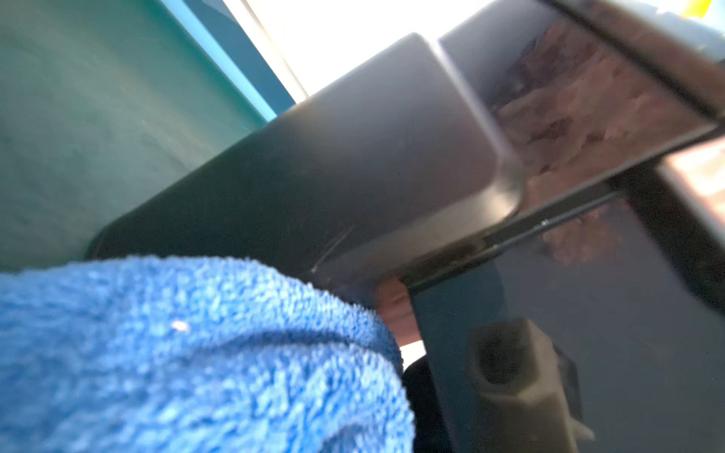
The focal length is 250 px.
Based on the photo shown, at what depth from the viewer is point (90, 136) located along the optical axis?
0.150 metres

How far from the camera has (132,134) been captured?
0.569 ft

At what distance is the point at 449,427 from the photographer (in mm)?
69

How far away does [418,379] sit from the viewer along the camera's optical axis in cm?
8.1

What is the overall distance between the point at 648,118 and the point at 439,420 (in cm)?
9.2

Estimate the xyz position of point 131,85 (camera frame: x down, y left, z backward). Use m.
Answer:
(-0.100, 0.167, -0.185)

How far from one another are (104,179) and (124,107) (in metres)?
0.059

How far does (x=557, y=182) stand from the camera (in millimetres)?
67

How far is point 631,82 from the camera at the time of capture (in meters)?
0.070

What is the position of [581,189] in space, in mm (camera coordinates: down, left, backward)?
(-10, -57, -65)

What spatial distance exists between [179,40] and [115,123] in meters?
0.135

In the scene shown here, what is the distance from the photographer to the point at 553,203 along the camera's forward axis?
6.7 centimetres

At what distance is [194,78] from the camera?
0.246 m

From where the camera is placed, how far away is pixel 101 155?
0.499 feet

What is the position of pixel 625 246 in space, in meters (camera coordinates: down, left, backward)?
(0.003, -0.062, -0.059)
